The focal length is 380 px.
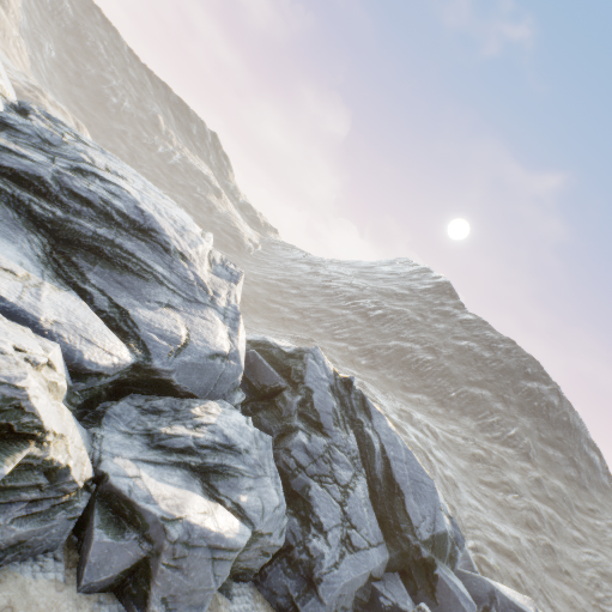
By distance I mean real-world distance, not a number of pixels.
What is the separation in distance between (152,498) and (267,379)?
10.5 m

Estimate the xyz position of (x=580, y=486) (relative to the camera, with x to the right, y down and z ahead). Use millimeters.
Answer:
(55463, 36571, 75880)

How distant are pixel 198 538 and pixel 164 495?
141 centimetres

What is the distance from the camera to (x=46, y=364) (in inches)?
340

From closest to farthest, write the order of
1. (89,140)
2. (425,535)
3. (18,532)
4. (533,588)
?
(18,532)
(425,535)
(89,140)
(533,588)

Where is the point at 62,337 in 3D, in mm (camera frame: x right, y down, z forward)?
(-6277, 814, 10102)

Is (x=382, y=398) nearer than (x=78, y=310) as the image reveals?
No

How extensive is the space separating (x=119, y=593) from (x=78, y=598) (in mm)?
1013

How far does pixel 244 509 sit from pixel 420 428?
53239 millimetres

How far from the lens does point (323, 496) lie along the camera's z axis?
15819mm

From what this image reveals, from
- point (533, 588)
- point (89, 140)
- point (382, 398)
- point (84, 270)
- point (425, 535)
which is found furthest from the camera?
point (382, 398)

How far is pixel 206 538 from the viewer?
10.1m

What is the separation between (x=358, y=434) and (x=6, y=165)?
18.7 meters

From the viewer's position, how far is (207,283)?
18.1m

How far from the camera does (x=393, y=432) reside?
21.4 meters

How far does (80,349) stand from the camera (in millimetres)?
10352

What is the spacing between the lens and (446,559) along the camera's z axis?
65.8 feet

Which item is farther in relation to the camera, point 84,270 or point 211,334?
point 211,334

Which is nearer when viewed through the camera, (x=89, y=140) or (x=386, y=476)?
(x=386, y=476)

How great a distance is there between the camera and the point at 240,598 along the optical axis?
12572 millimetres

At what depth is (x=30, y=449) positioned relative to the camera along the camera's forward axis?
7.48 meters

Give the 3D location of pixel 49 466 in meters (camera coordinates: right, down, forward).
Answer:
(-5.33, 3.35, 8.15)

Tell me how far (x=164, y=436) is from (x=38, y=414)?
17.0 ft
